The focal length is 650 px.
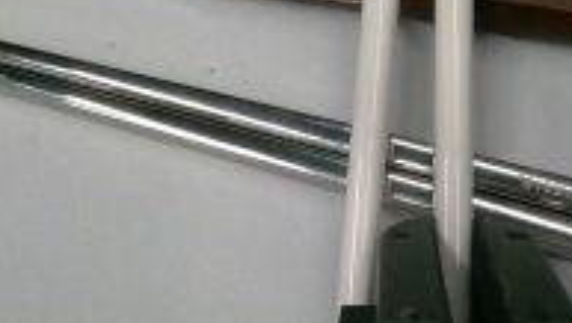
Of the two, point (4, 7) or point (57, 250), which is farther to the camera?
point (4, 7)

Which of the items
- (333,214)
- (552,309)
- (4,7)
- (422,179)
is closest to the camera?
(552,309)

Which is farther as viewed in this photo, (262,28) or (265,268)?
(262,28)

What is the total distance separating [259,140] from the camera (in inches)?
4.84

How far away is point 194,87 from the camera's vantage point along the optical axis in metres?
0.131

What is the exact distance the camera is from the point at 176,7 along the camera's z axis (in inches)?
5.58

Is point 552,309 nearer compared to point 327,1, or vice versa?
point 552,309

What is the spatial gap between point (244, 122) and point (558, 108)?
59mm

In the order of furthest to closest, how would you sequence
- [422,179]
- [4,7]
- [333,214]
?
1. [4,7]
2. [333,214]
3. [422,179]

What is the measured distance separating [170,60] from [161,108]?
0.039ft

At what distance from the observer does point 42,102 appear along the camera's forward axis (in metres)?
0.138

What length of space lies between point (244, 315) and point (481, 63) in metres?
0.065

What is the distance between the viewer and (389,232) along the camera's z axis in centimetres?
9.0

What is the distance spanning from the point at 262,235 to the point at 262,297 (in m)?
0.011

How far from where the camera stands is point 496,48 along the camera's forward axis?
0.123 m

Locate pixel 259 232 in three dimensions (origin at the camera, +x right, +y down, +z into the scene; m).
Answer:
(-0.004, 0.013, 0.118)

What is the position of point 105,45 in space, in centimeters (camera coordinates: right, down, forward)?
(-3.6, -2.3, 14.2)

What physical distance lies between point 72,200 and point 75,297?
0.062 feet

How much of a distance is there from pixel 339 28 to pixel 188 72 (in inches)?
1.24

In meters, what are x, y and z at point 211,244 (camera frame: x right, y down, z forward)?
(-0.013, 0.015, 0.119)

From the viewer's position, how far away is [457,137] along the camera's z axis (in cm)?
9.3

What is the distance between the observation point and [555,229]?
105 millimetres

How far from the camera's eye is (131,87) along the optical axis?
134 millimetres
